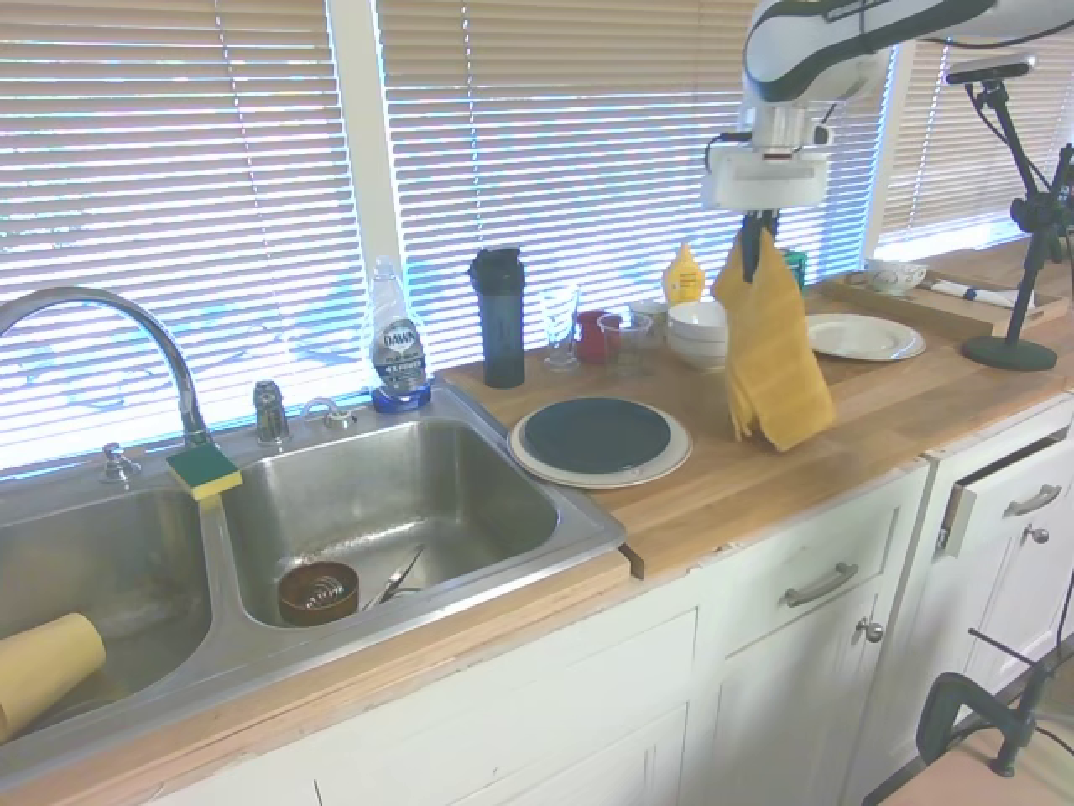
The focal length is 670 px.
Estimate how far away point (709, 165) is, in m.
0.862
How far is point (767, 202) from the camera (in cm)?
90.2
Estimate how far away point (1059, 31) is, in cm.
58.9
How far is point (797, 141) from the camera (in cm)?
86.3
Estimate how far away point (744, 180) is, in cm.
87.6
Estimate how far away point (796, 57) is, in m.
0.705
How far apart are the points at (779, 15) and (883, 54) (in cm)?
14.6
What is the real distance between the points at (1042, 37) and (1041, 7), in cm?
3.7
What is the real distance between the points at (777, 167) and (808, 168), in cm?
5.4
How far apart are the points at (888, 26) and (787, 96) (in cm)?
11.8
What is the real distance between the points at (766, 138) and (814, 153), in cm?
9.1
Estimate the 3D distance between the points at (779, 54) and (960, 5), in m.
0.170
